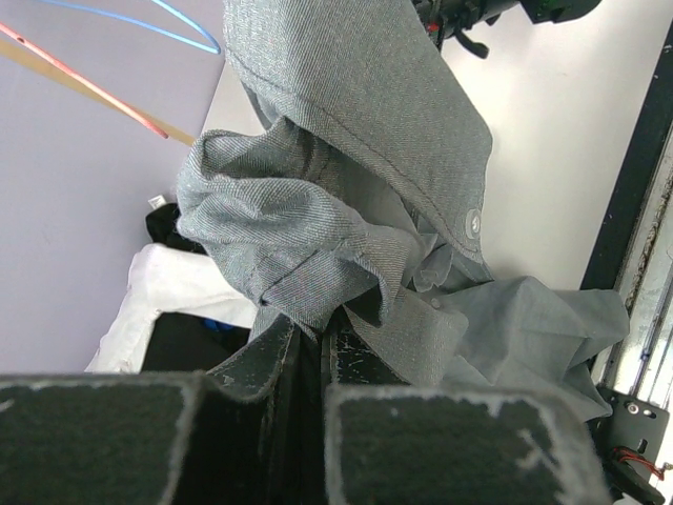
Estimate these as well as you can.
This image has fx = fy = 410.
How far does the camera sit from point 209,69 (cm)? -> 79.8cm
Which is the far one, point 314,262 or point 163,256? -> point 163,256
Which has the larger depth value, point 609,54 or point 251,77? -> point 609,54
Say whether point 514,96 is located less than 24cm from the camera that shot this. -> nope
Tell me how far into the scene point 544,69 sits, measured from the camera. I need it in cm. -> 54.8cm
